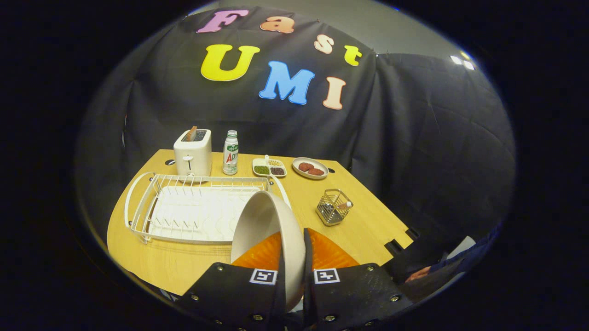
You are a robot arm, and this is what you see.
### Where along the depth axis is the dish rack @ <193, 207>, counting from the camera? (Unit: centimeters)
35.7 cm

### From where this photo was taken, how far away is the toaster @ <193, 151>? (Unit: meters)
0.399 m

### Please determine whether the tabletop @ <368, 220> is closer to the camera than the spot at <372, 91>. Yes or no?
yes

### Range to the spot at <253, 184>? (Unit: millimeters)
528 mm

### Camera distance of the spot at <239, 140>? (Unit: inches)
33.7 in

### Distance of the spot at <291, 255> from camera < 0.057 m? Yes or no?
no

